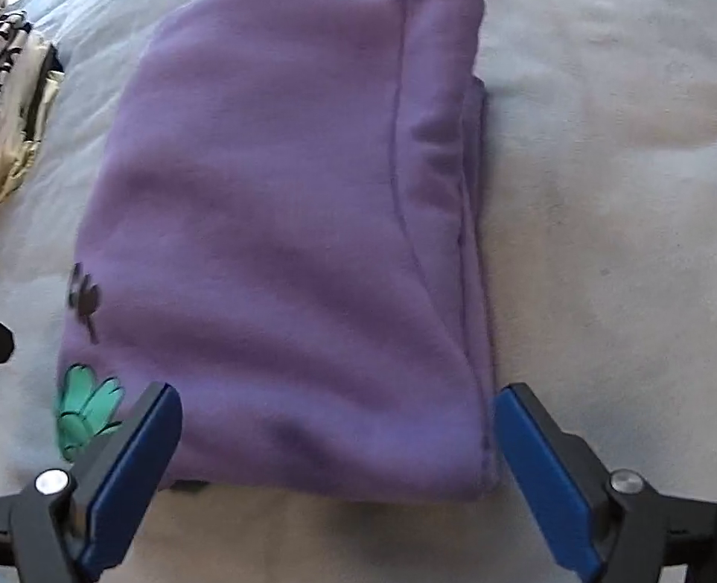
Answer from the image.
**Please give distance of the surface at x=377, y=267 from the surface at x=680, y=406.**
around 6.2 inches

**Which has more distance from the camera: the surface at x=680, y=406 or the surface at x=624, y=206?**
the surface at x=624, y=206

**Less than 10 inches between the lens and the surface at x=229, y=377? True or false?**
true

**In this picture, how far from the camera is the surface at x=698, y=37?**
around 9.0 inches

**I want to know how far the surface at x=377, y=267 is from the camera.**
around 7.2 inches

